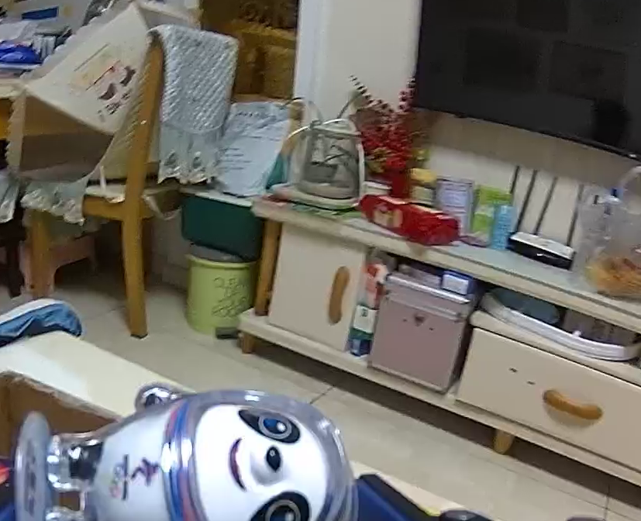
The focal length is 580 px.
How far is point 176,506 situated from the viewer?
0.314ft

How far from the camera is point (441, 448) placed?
4.062 feet

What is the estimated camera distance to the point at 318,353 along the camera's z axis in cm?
140.7

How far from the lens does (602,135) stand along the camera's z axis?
1.270 m

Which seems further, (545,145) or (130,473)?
(545,145)

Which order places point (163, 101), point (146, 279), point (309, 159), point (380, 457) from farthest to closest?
point (146, 279) → point (309, 159) → point (163, 101) → point (380, 457)

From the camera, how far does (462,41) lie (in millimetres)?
1386

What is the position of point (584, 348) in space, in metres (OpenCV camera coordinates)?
(0.566, 0.163, 1.130)

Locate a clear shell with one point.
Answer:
(208, 494)

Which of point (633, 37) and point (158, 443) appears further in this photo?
point (633, 37)

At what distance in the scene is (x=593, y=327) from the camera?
1.169 metres

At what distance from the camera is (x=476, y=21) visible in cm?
135.7

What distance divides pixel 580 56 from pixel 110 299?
1542mm

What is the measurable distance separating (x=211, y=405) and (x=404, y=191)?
1370mm

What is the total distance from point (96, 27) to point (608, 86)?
1.239 metres

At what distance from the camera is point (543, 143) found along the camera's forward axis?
4.545ft

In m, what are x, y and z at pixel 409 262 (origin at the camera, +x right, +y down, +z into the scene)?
(0.205, 0.001, 1.320)

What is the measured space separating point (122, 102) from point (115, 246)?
0.739 m
